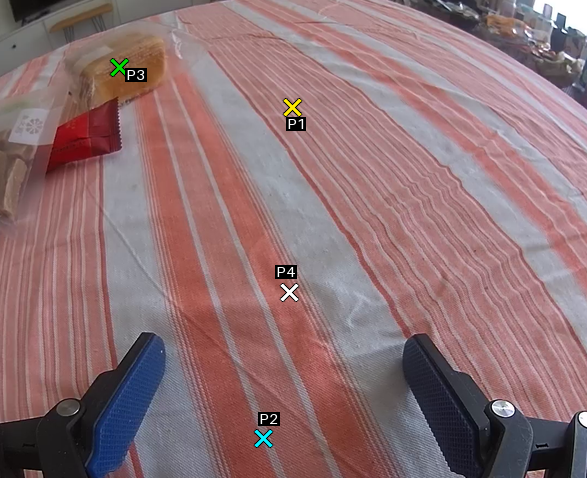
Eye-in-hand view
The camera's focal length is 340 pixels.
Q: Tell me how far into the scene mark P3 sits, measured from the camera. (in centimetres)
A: 20.6 cm.
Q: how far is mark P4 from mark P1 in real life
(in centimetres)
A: 14.3 cm.
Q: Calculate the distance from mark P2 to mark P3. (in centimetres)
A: 25.3 cm.
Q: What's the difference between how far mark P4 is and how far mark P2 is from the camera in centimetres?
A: 3.5 cm.
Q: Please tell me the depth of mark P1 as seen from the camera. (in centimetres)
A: 22.0 cm.
